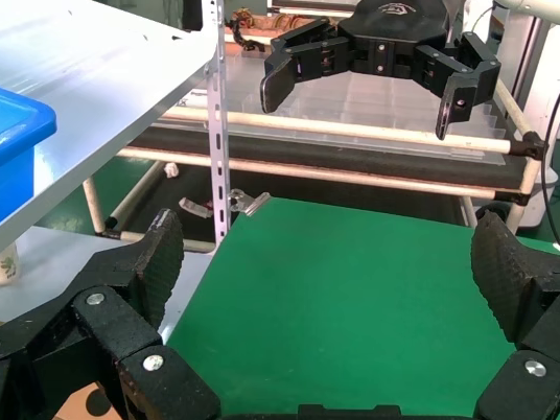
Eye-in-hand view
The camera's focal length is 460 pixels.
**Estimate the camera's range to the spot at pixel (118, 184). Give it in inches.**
91.0

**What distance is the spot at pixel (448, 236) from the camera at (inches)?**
31.3

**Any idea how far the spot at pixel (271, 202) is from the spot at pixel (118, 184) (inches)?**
64.8

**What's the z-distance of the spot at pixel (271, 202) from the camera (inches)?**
34.3

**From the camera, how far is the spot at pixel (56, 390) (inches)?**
4.2

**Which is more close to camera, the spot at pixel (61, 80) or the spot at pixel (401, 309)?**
spot at pixel (61, 80)

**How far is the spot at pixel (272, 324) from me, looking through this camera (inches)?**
24.6

